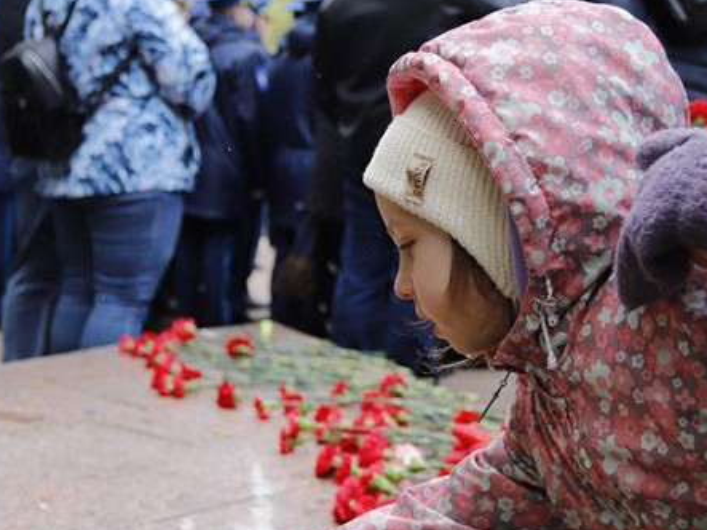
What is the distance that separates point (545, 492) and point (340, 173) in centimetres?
496

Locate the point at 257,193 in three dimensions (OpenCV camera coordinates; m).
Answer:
(-0.58, -0.44, 10.14)

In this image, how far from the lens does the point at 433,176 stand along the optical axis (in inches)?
84.1

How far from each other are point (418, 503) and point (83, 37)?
420 centimetres

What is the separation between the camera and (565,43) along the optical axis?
209 centimetres

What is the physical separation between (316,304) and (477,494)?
5808 mm

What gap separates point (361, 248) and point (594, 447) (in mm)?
4622

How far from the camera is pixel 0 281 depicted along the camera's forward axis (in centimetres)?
986

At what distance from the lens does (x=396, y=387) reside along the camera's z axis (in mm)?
5435

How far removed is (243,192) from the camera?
9.32 metres

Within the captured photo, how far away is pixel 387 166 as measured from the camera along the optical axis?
219 centimetres

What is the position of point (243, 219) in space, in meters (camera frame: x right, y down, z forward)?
(-0.64, -0.27, 9.70)

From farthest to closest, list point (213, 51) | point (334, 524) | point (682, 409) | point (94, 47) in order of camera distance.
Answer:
1. point (213, 51)
2. point (94, 47)
3. point (334, 524)
4. point (682, 409)

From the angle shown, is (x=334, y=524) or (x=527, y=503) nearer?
(x=527, y=503)

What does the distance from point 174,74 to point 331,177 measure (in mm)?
1223

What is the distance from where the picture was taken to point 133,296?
652cm

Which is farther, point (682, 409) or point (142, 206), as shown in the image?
point (142, 206)

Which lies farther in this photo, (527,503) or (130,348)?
(130,348)

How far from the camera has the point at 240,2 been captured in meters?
10.1

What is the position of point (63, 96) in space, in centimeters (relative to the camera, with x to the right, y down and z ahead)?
(-108, -63, 621)

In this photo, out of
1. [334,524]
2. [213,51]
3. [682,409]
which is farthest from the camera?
[213,51]

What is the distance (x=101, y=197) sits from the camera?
6255 mm

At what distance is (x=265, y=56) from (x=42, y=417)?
15.5ft
